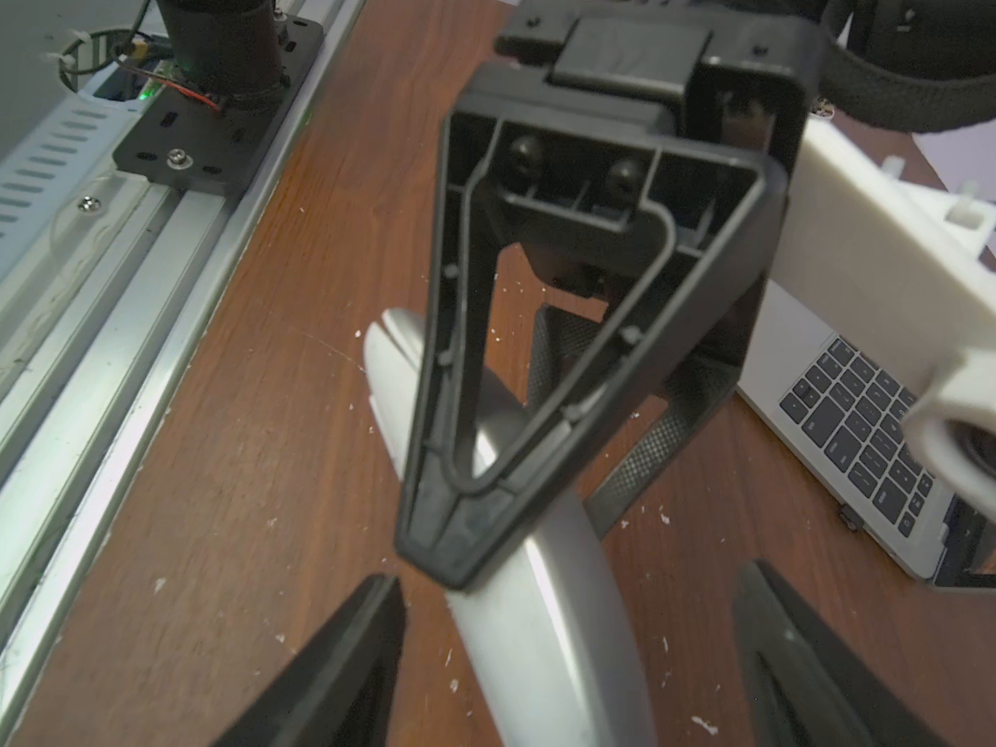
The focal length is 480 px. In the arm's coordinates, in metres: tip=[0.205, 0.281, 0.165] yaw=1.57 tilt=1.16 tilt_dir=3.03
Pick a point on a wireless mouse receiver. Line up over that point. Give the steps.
Wireless mouse receiver: pixel (850, 517)
Going straight down, the gripper lands at: (469, 669)
Error right in the picture: about 0.217 m
Error up in the picture: about 0.075 m
Picture right, in the arm's axes = (cos(yaw), sin(yaw)) = (cos(1.57), sin(1.57)) = (0.001, 1.000)
Picture up, in the arm's axes = (-sin(yaw), cos(yaw)) = (-1.000, 0.001)
Move = error right * picture right + error up * picture up = 0.217 * (0.001, 1.000) + 0.075 * (-1.000, 0.001) = (-0.075, 0.217) m
New position = tip + move = (0.205, 0.281) + (-0.075, 0.217) = (0.130, 0.498) m
Distance to move = sqrt((-0.075)^2 + 0.217^2) = 0.230 m
Lined up already (within 0.02 m)? 0.230 >= 0.02, so no
